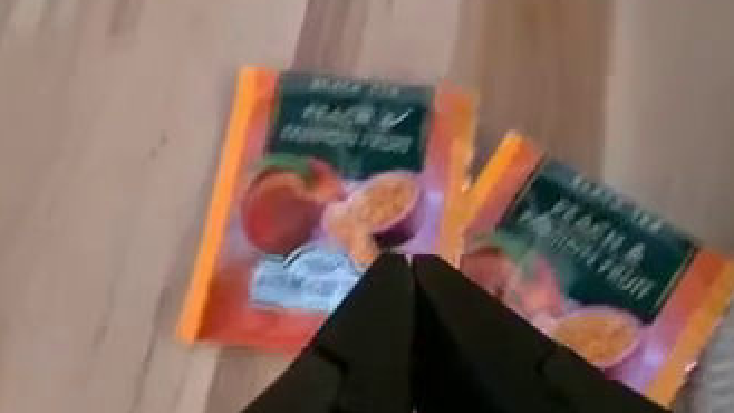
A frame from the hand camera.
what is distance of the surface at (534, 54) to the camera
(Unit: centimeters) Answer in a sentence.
The distance from the camera to the surface at (534, 54) is 20.2 cm.
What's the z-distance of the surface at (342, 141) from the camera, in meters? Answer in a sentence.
Seen from the camera, the surface at (342, 141) lies at a depth of 0.192 m.
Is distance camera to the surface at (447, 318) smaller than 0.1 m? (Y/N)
Y.
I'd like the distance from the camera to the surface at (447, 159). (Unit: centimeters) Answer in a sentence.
The camera is separated from the surface at (447, 159) by 19.0 cm.
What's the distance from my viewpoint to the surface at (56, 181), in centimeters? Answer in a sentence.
The camera is separated from the surface at (56, 181) by 19.5 cm.
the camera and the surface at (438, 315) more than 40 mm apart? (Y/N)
Y.
